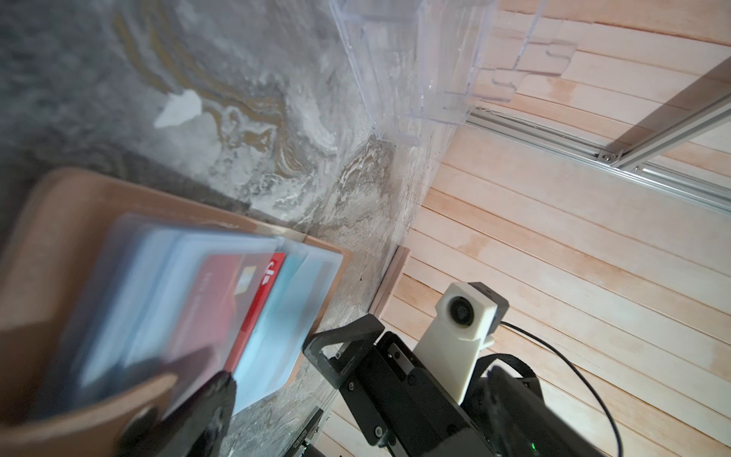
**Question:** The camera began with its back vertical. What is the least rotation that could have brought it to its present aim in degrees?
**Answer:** approximately 15 deg

